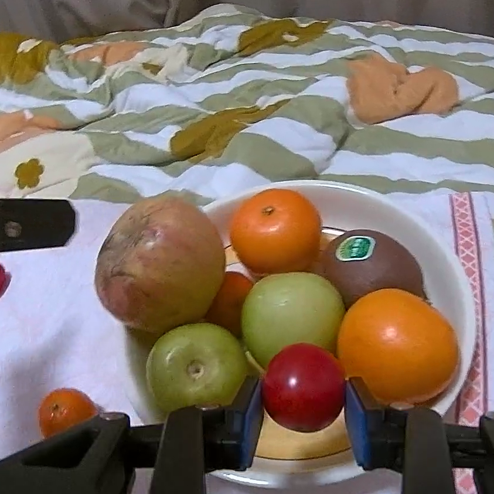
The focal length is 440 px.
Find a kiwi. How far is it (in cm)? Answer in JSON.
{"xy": [372, 266], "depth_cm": 23.1}
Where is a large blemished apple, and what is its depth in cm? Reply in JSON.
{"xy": [160, 265], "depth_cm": 19.7}
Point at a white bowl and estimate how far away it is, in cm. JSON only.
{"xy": [457, 287], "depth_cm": 23.5}
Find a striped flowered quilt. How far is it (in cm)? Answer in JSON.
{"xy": [296, 117], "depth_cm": 67.4}
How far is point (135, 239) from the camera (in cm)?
20.2
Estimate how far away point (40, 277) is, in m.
0.314
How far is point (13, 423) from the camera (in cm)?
23.6
